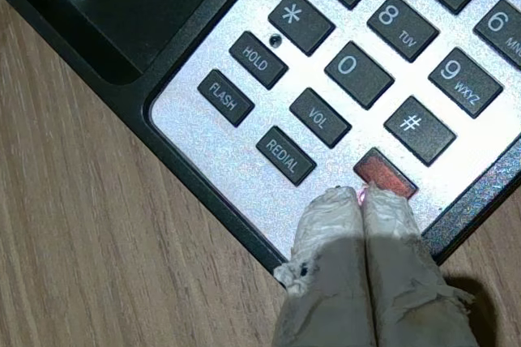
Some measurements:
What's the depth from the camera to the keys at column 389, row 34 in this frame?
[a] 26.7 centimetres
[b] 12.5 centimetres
b
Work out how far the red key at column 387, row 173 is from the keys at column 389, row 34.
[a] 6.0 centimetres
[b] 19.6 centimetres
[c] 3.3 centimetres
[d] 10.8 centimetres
c
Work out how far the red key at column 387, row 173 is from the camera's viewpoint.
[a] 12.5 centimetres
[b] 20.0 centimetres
a
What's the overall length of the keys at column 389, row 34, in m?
0.015 metres
